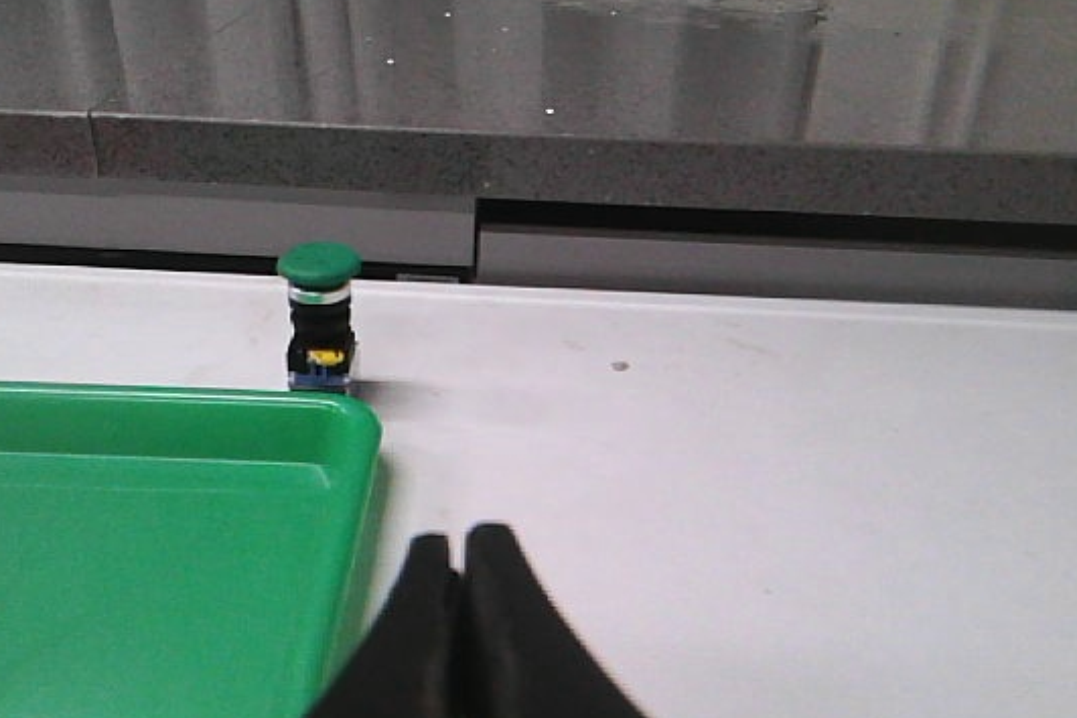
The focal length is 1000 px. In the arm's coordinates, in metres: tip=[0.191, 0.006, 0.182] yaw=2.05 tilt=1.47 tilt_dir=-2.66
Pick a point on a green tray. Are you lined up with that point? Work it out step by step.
Green tray: at (88, 599)
Spot straight below the gripper: below the image
Gap right in the image ≈ -0.138 m
Gap up in the image ≈ 0.194 m
Image right, in the arm's axes = (cos(yaw), sin(yaw)) = (cos(2.05), sin(2.05)) = (-0.461, 0.887)
Image up, in the arm's axes = (-sin(yaw), cos(yaw)) = (-0.887, -0.461)
Move = gap right · image right + gap up · image up = -0.138 · (-0.461, 0.887) + 0.194 · (-0.887, -0.461) = (-0.108, -0.212) m
New position = tip + move = (0.191, 0.006) + (-0.108, -0.212) = (0.083, -0.206) m
Distance to move = √((-0.108)² + (-0.212)²) = 0.238 m
Lined up (within 0.02 m)? 0.238 ≥ 0.02, so no
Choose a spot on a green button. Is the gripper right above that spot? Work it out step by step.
Green button: at (319, 266)
Spot straight below the gripper: below the image
Gap right in the image ≈ -0.066 m
Gap up in the image ≈ 0.320 m
Image right, in the arm's axes = (cos(yaw), sin(yaw)) = (cos(2.05), sin(2.05)) = (-0.461, 0.887)
Image up, in the arm's axes = (-sin(yaw), cos(yaw)) = (-0.887, -0.461)
Move = gap right · image right + gap up · image up = -0.066 · (-0.461, 0.887) + 0.320 · (-0.887, -0.461) = (-0.253, -0.206) m
New position = tip + move = (0.191, 0.006) + (-0.253, -0.206) = (-0.062, -0.200) m
Distance to move = √((-0.253)² + (-0.206)²) = 0.326 m
Lined up (within 0.02 m)? 0.326 ≥ 0.02, so no
